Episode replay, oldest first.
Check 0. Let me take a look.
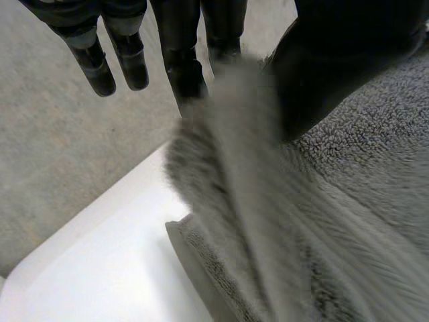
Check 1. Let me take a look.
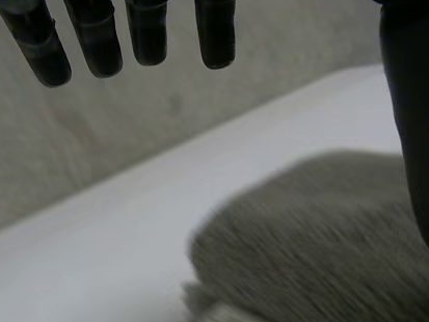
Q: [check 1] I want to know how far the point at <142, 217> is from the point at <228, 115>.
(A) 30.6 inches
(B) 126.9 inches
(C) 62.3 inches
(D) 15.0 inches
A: D
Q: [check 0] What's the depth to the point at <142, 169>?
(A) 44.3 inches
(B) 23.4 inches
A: B
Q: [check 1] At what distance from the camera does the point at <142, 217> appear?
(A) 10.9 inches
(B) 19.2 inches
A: B
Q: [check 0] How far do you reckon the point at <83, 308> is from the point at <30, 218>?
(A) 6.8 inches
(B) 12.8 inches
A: B
